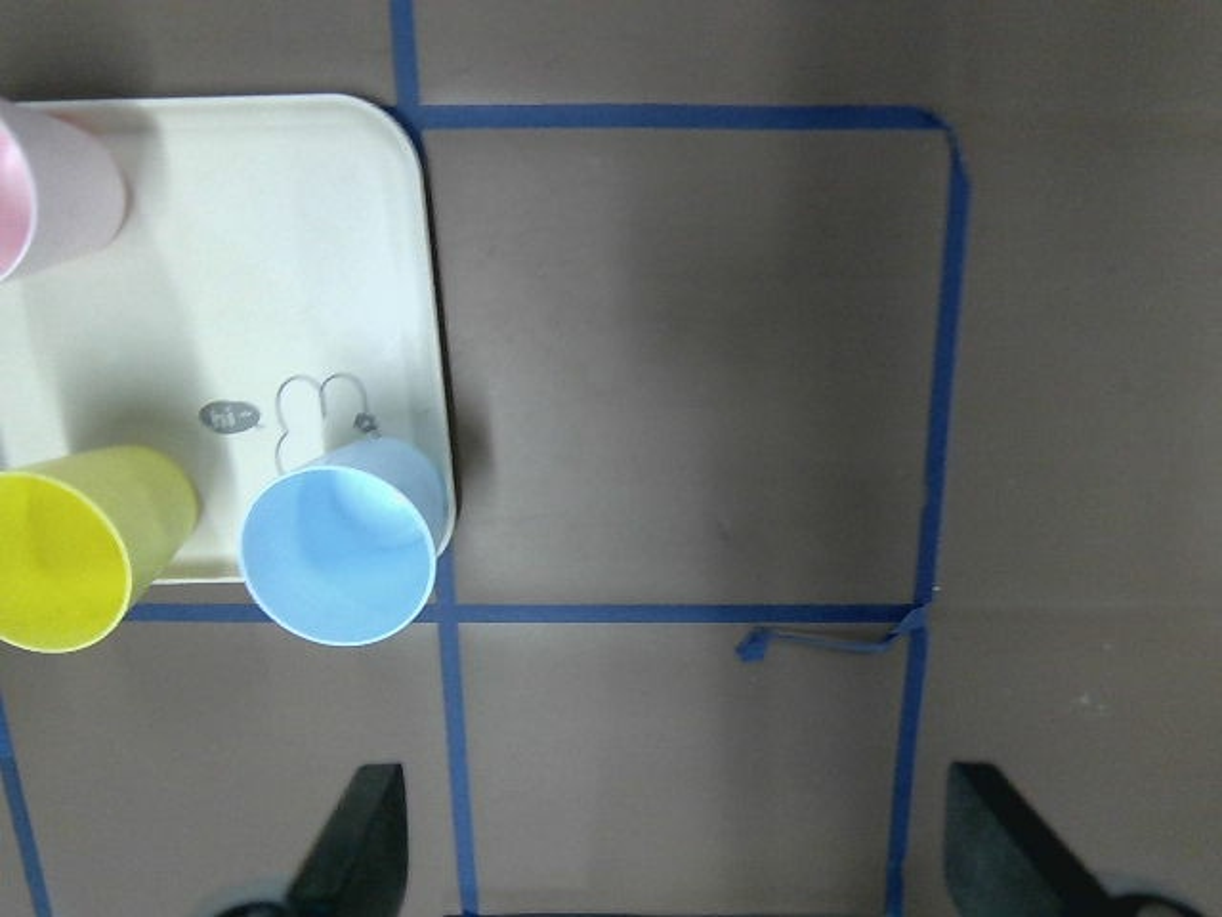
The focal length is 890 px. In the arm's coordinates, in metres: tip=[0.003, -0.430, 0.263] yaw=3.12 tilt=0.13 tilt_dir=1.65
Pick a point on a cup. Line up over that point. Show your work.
Cup: pixel (69, 535)
Spot straight below the gripper: (636, 447)
Error right in the image ≈ -0.258 m
Error up in the image ≈ -0.028 m
Image right, in the arm's axes = (cos(yaw), sin(yaw)) = (cos(3.12), sin(3.12)) = (-1.000, 0.022)
Image up, in the arm's axes = (-sin(yaw), cos(yaw)) = (-0.022, -1.000)
Move = error right × image right + error up × image up = -0.258 × (-1.000, 0.022) + (-0.028) × (-0.022, -1.000) = (0.259, 0.022) m
Goal = tip + move = (0.003, -0.430) + (0.259, 0.022) = (0.262, -0.408) m
Length of the move = √(0.259² + 0.022²) = 0.260 m
Lined up before the move (within 0.02 m)? 0.260 ≥ 0.02, so no
